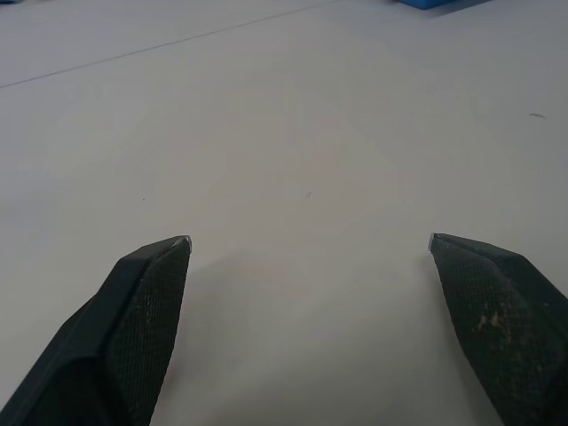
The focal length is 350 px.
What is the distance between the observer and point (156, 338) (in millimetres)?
75

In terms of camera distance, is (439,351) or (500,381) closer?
(500,381)

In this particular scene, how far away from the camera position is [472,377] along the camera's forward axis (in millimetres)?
88

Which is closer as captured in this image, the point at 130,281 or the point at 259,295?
the point at 130,281

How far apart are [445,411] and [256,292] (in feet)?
0.197

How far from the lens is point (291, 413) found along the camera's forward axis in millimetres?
89

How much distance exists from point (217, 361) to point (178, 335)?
0.014 metres

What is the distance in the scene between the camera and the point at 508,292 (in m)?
0.066

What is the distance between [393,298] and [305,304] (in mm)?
27

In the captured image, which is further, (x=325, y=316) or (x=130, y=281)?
(x=325, y=316)

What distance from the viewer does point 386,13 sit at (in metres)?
0.293

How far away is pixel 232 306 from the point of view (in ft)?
0.359

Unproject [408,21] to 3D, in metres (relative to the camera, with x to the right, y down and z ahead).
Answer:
(0.098, -0.153, 0.274)

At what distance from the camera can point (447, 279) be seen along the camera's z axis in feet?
0.300

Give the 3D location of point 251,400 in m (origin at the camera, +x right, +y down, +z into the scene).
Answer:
(-0.008, 0.048, 0.091)

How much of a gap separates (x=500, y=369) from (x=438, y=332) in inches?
1.16

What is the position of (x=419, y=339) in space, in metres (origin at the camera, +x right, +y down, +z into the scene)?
(0.038, 0.035, 0.097)

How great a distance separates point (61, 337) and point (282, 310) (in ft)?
0.204

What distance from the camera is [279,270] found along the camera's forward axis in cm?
11.8

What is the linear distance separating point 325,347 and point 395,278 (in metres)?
0.032

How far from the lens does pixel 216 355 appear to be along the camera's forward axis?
0.098 meters
